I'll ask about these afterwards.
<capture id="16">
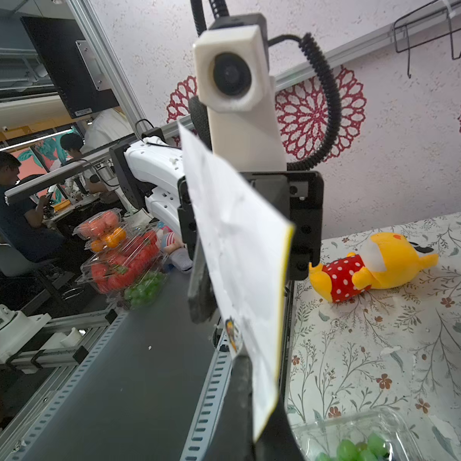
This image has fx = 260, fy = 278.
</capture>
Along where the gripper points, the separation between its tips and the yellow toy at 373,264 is 12 inches.
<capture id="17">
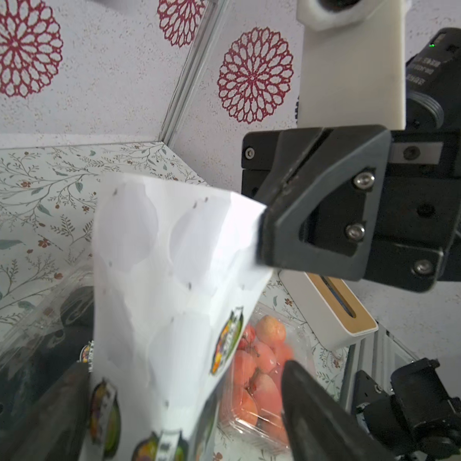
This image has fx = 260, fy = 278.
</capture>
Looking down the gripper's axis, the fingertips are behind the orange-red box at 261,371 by 6 inches.
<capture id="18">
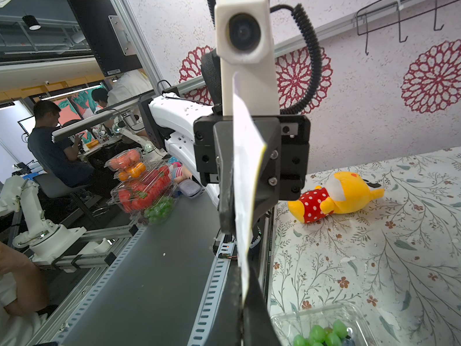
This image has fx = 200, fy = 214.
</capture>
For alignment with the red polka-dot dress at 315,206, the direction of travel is right.
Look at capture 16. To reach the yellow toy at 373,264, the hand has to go right.
